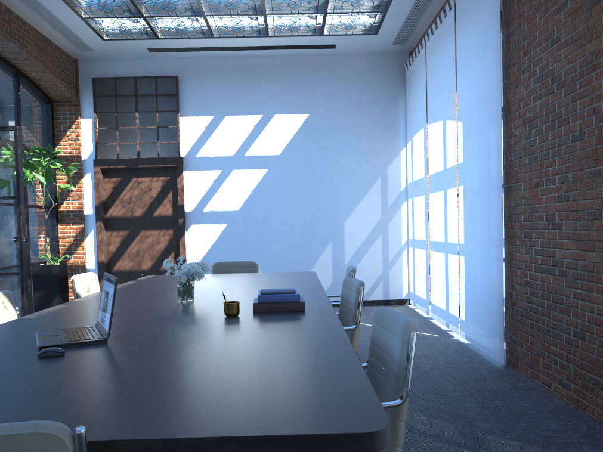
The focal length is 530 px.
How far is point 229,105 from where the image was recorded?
8427 millimetres

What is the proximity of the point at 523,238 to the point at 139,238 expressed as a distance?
19.8 ft

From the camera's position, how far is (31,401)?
149 cm

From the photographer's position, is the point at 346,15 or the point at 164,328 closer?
the point at 164,328

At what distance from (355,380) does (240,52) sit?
740cm

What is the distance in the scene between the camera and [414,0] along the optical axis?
652 cm

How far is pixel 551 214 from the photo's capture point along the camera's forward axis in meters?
3.89

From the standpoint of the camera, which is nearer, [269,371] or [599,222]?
[269,371]

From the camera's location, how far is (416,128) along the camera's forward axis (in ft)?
25.4

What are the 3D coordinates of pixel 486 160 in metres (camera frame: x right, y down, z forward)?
(1.73, -0.61, 4.97)

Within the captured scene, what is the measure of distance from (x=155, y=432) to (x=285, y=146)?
741 centimetres

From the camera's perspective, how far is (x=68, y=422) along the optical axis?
131 cm

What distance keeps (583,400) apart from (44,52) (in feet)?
24.6

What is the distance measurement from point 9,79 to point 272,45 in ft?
12.0

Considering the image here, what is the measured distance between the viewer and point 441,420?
3.42 m

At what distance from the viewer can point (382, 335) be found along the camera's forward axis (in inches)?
88.6

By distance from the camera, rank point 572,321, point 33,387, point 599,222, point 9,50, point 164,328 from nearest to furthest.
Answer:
point 33,387
point 164,328
point 599,222
point 572,321
point 9,50

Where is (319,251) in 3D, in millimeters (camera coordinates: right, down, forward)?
(286, 416, 8438)

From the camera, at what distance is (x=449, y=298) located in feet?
20.4

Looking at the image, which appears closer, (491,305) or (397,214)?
(491,305)

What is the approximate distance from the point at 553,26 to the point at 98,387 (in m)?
3.82

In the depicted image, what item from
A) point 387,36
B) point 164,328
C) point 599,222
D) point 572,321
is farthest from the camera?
point 387,36

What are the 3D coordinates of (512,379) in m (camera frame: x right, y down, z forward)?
(1.72, 1.26, 4.28)
